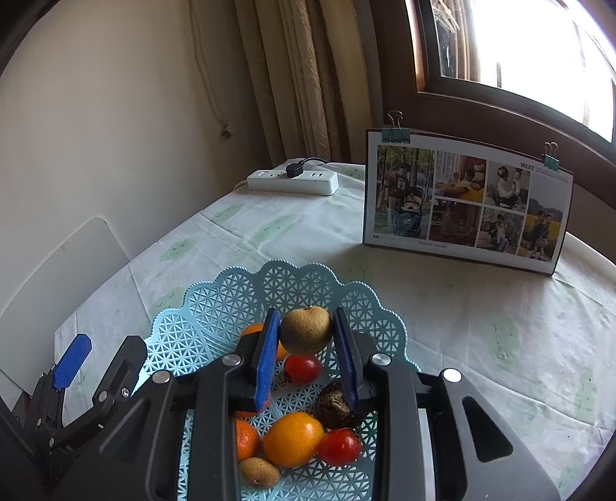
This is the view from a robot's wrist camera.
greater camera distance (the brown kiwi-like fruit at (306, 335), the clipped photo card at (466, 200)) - the clipped photo card
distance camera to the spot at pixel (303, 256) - 11.8 inches
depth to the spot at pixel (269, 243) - 12.9 inches
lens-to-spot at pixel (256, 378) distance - 2.7 inches
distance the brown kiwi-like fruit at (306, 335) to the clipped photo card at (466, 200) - 9.4 inches
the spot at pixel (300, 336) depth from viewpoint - 4.3 inches
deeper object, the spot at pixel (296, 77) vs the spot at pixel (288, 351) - the spot at pixel (296, 77)
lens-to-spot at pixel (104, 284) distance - 12.7 inches
